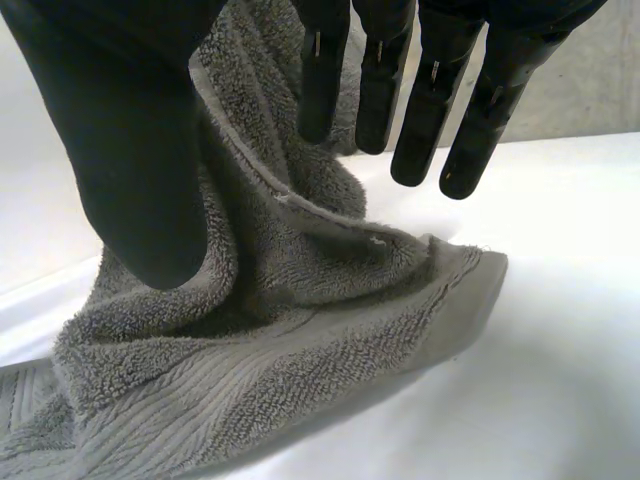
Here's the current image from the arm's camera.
Is pixel (603, 140) set back farther from the camera than pixel (591, 213)?
A. Yes B. No

A

Can you tell how far pixel (616, 57) is from the camera?
A. 75.5 cm B. 49.6 cm

B

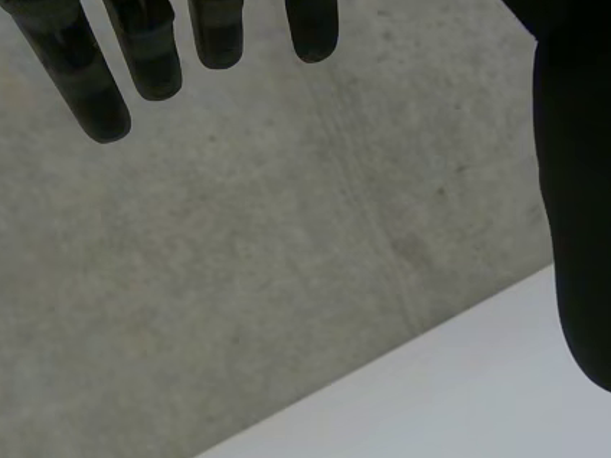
Is pixel (446, 19) set back farther from the camera than pixel (90, 189)?
A. Yes B. No

A

Can you tell how far the rough grey concrete wall at (232, 272) is from the camera?
A. 65.3 cm B. 118.9 cm

A

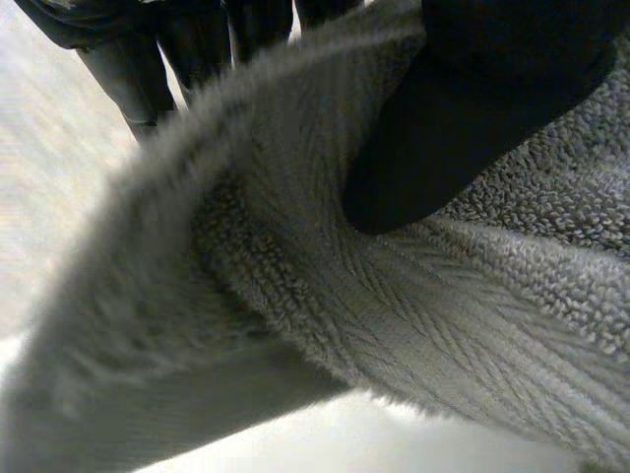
Can you tell how far pixel (65, 250) is from the camera?
A. 4.6 cm B. 22.3 cm C. 10.2 cm D. 48.8 cm

D

